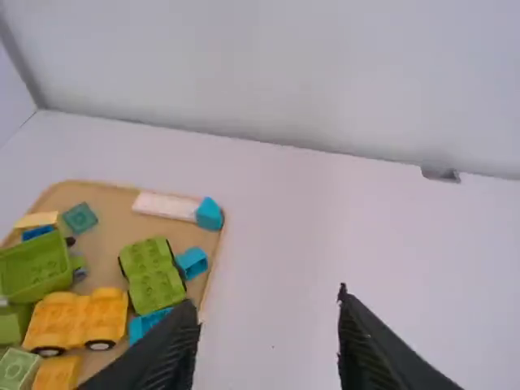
> If the end effector travels 40 cm straight along where it's pointed, does it stop short of the green truck-bed block at 35,266?
No
> From where the fingers are now, what move reaches the yellow block at 57,373? Give all three directions. I need it in centimetres.
20.0 to the left, then 20.8 down, then 12.5 forward
> L/R offset to the green truck-bed block at 35,266 from the tips, in centimetres?
25.4 to the left
